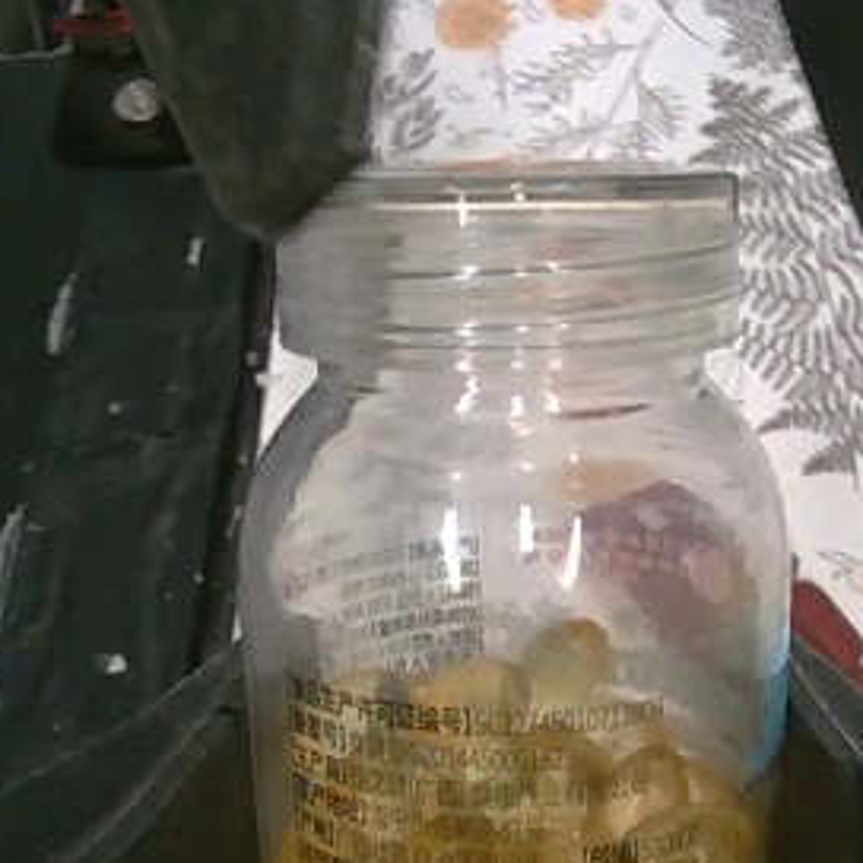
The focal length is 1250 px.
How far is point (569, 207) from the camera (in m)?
0.091
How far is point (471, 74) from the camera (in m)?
0.452
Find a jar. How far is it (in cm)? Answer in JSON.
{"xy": [518, 553], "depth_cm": 9.7}
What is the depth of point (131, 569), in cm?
39.0
